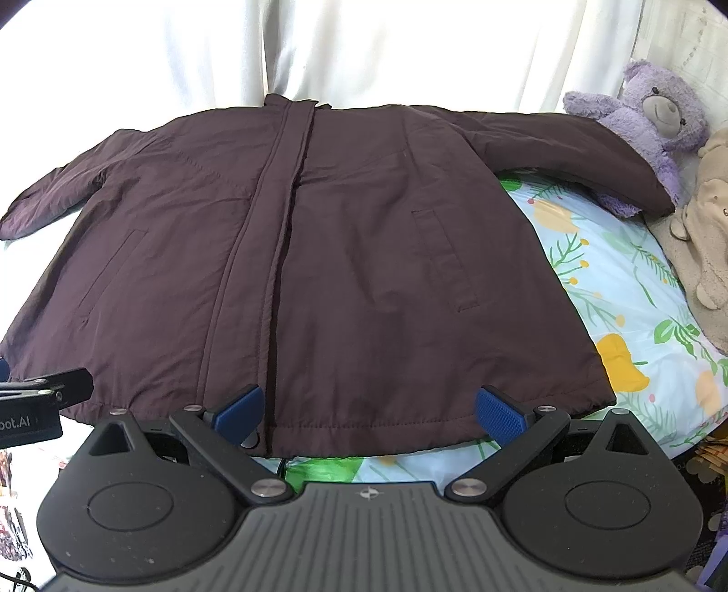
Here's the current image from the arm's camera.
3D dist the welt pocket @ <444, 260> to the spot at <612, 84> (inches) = 31
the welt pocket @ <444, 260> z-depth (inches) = 13
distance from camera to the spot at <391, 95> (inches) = 28
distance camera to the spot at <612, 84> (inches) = 21
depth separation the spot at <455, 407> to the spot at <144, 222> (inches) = 5
